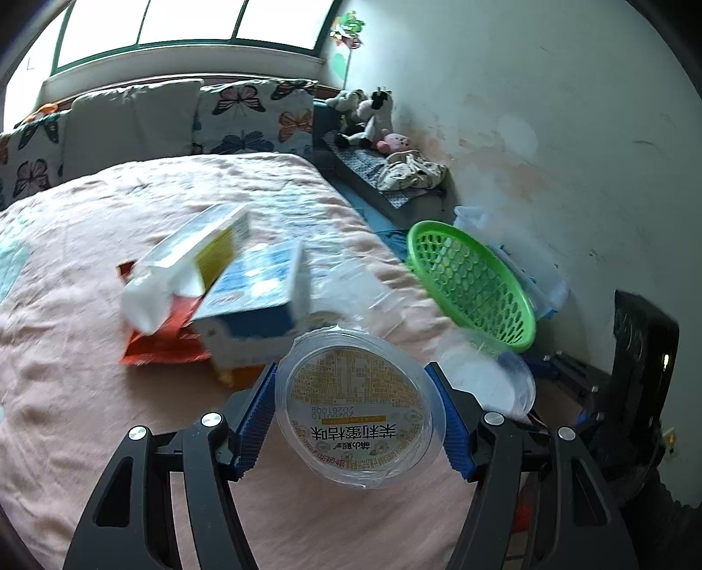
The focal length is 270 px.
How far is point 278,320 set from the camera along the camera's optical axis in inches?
5.59

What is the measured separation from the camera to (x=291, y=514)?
0.424 ft

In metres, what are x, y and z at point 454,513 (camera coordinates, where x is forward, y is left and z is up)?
(0.152, -0.084, -0.172)

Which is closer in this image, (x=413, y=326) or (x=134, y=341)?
(x=134, y=341)

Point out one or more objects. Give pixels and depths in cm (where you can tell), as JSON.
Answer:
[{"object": "green mesh basket", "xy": [472, 283]}, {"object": "clear plastic cup", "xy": [358, 404]}, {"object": "red packet", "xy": [162, 342], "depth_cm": 15.6}, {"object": "pink bedspread", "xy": [88, 417]}]

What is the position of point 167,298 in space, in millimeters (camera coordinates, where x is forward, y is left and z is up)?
(156, 126, 0)

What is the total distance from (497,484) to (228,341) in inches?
5.83

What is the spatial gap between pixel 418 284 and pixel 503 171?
0.87m

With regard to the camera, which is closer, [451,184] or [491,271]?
[491,271]

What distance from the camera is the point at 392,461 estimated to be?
9.1 cm

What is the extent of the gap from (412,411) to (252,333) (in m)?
0.10

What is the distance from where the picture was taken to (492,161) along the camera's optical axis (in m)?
0.87

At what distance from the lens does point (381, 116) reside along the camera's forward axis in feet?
3.61

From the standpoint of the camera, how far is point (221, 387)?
175 mm

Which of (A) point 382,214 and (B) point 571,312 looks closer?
(B) point 571,312

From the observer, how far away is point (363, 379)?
0.10 meters

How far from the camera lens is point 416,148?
3.729ft

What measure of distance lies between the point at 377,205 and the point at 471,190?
416 millimetres
